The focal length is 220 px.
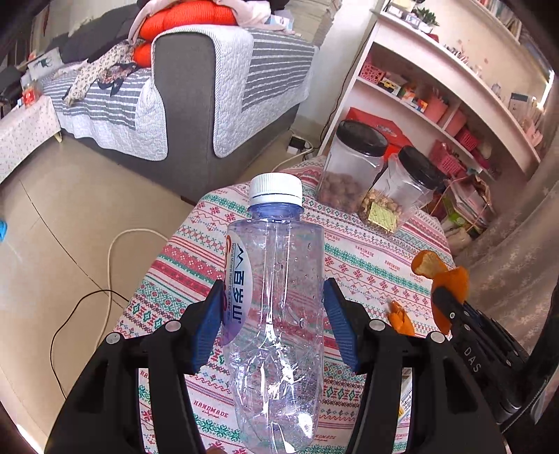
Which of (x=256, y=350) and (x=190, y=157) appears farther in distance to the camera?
(x=190, y=157)

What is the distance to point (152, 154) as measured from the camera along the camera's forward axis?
1.661 ft

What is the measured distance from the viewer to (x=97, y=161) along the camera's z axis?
66.3 centimetres

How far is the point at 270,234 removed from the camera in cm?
10.6

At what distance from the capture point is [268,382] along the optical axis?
0.304 feet

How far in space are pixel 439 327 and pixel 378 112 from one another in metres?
1.144

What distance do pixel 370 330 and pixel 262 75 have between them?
0.576 meters

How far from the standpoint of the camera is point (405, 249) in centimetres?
39.3

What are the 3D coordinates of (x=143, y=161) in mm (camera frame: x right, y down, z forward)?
(-423, -223, 567)

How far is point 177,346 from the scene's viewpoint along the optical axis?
0.216 ft

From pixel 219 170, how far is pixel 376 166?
1.285 feet

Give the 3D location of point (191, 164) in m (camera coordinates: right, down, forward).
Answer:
(-0.214, -0.171, 0.502)

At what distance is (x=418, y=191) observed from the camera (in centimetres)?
30.8

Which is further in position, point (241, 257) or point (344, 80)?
point (344, 80)

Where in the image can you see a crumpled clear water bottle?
(276, 297)

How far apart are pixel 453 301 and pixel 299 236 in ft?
0.518

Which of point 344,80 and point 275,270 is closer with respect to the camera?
point 275,270

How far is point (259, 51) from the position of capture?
13.93 inches
